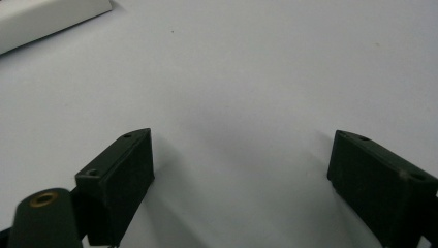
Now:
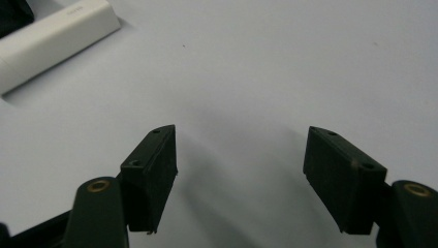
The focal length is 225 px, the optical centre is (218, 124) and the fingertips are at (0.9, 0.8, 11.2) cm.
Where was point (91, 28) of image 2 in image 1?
[78, 5]
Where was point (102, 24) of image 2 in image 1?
[92, 4]
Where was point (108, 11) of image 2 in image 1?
out of view
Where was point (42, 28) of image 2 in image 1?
out of view
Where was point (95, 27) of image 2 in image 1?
[83, 5]
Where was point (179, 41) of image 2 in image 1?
[169, 27]
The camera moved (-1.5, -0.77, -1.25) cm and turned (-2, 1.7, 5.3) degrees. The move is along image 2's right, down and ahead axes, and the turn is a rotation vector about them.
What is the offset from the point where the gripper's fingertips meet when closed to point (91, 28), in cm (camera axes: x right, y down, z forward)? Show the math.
In image 1: (78, 5)
Lens distortion: small
With the camera's turn undone = (78, 5) rotated by (2, -1.7, -5.3) degrees = (55, 7)
Disparity in x = 55 - 91 = -36 px
Pixels from centre = 55 - 218 = -163 px
Depth = (focal length · move right - pixels from centre · move ahead) / disparity = (225 · (-1.5) - (-163) · (-1.25)) / (-36) = (-337.5 - 203.75) / (-36) = -541.25 / (-36) = 15.0 cm
Right of the camera = (x - centre x) · depth / focal length = (91 - 218) · 15.0 / 225 = -8.5 cm
Down from the camera = (y - centre y) · depth / focal length = (28 - 124) · 15.0 / 225 = -6.4 cm
From the fingertips = (right, down, depth) - fingertips = (-8.5, -6.4, 15.0) - (0.9, 0.8, 11.2) = (-9.4, -7.2, 3.8) cm
Is that point where the fingertips would close? no
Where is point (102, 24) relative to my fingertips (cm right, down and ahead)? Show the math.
In image 1: (92, 4)
Lens distortion: small
With the camera's turn undone = (92, 4) rotated by (2, -1.7, -5.3) degrees = (69, 4)
Disparity in x = 69 - 102 = -33 px
Pixels from centre = 69 - 218 = -149 px
Depth = (focal length · move right - pixels from centre · move ahead) / disparity = (225 · (-1.5) - (-149) · (-1.25)) / (-33) = (-337.5 - 186.25) / (-33) = -523.75 / (-33) = 15.9 cm
Right of the camera = (x - centre x) · depth / focal length = (102 - 218) · 15.9 / 225 = -8.2 cm
Down from the camera = (y - centre y) · depth / focal length = (24 - 124) · 15.9 / 225 = -7.1 cm
From the fingertips = (right, down, depth) - fingertips = (-8.2, -7.1, 15.9) - (0.9, 0.8, 11.2) = (-9.1, -7.9, 4.7) cm
Is that point where the fingertips would close? no
